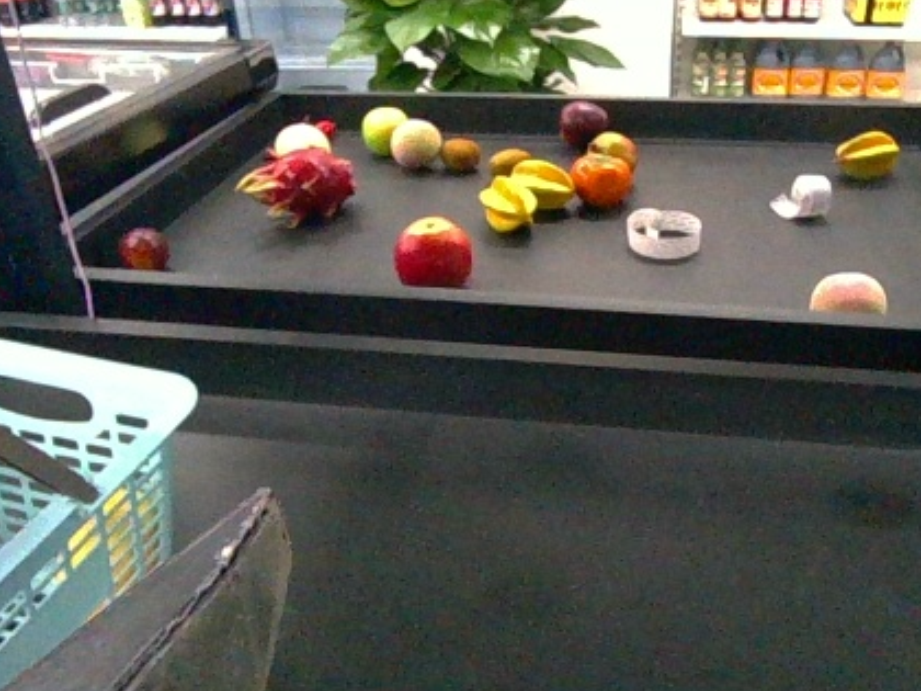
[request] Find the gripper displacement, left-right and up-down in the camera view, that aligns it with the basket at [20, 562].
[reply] Relative to where the gripper currently aims, the basket lies 27.2 cm to the left and 25.2 cm down.
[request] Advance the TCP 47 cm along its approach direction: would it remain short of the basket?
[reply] No.
